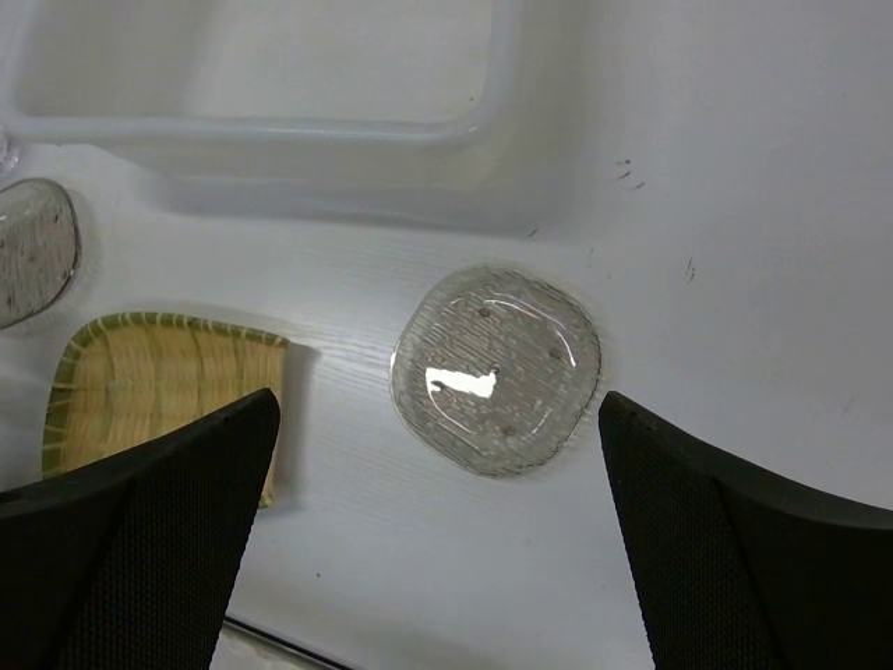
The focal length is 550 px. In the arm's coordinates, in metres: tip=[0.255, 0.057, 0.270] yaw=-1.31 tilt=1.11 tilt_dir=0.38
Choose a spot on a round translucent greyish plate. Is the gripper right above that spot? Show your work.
Round translucent greyish plate: at (497, 356)
Where the gripper would land: (532, 436)
Gap right in the picture ≈ -0.025 m
Gap up in the picture ≈ 0.058 m
Picture right, in the arm's axes = (cos(yaw), sin(yaw)) = (cos(-1.31), sin(-1.31)) = (0.258, -0.966)
Picture up, in the arm's axes = (-sin(yaw), cos(yaw)) = (0.966, 0.258)
Move = gap right × picture right + gap up × picture up = -0.025 × (0.258, -0.966) + 0.058 × (0.966, 0.258) = (0.050, 0.039) m
Target = tip + move = (0.255, 0.057) + (0.050, 0.039) = (0.305, 0.096) m
Length of the move = √(0.050² + 0.039²) = 0.063 m
Lined up (within 0.02 m)? 0.063 ≥ 0.02, so no
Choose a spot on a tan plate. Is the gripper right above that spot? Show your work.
Tan plate: at (137, 373)
Where the gripper would land: (532, 436)
Gap right in the picture ≈ -0.333 m
Gap up in the picture ≈ 0.052 m
Picture right, in the arm's axes = (cos(yaw), sin(yaw)) = (cos(-1.31), sin(-1.31)) = (0.258, -0.966)
Picture up, in the arm's axes = (-sin(yaw), cos(yaw)) = (0.966, 0.258)
Move = gap right × picture right + gap up × picture up = -0.333 × (0.258, -0.966) + 0.052 × (0.966, 0.258) = (-0.036, 0.335) m
Target = tip + move = (0.255, 0.057) + (-0.036, 0.335) = (0.219, 0.392) m
Length of the move = √((-0.036)² + 0.335²) = 0.337 m
Lined up (within 0.02 m)? 0.337 ≥ 0.02, so no
